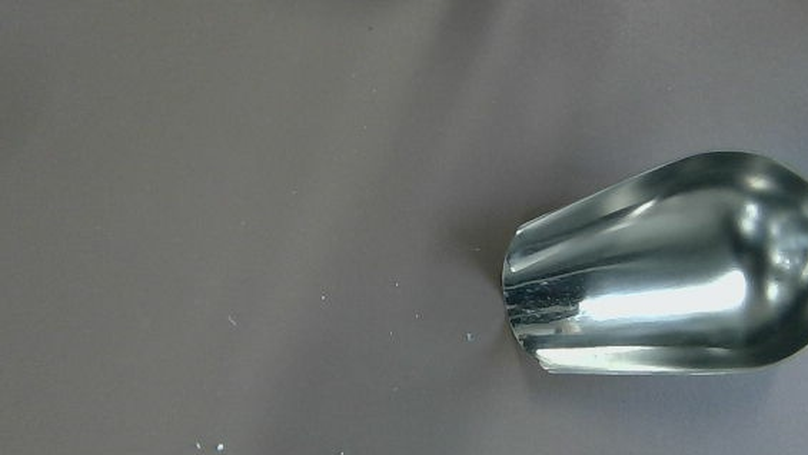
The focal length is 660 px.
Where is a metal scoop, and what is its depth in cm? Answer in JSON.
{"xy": [701, 265], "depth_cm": 30.3}
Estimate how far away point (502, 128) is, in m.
0.343
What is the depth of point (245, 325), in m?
0.331
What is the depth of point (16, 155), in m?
0.350
